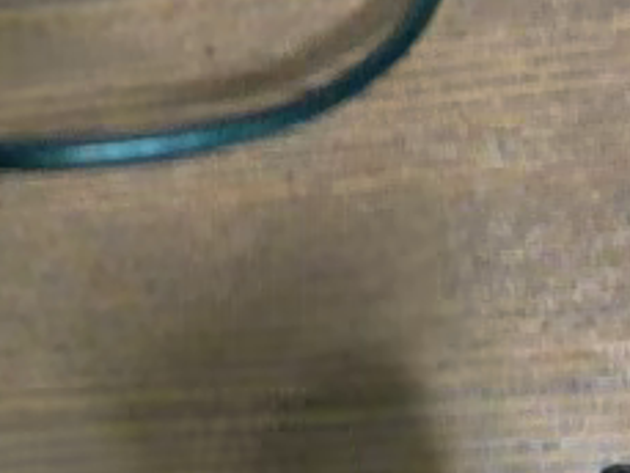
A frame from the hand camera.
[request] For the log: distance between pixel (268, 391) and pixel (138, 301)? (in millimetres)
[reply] 24 mm.
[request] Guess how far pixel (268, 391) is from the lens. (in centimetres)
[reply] 13.3 cm.
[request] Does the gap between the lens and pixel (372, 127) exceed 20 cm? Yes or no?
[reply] No.
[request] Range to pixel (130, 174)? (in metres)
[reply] 0.142 m.
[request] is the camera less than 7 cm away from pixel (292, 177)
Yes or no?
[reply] No.
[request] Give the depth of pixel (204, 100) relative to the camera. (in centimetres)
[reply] 14.6 cm.
